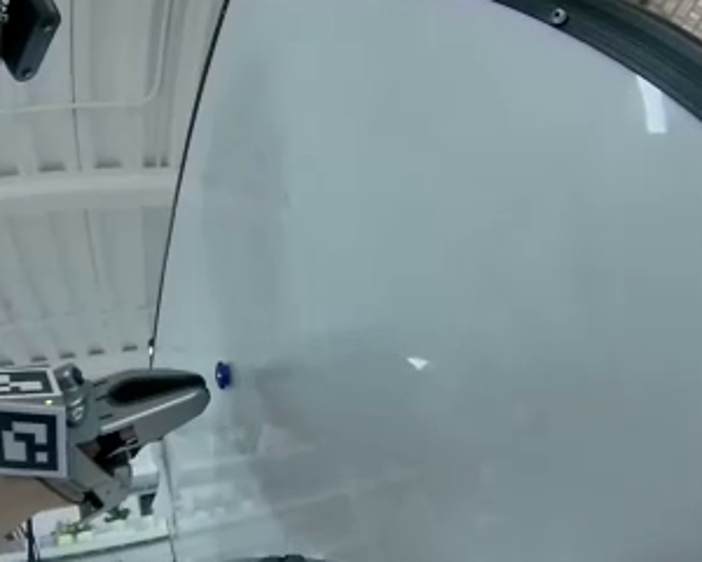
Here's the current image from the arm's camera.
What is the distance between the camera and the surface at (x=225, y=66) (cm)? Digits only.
43.3

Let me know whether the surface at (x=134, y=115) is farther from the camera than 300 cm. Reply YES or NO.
NO.

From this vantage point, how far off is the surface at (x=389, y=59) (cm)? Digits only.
19.0

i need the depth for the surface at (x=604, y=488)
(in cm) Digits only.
9.1

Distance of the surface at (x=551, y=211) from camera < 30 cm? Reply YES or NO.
YES.

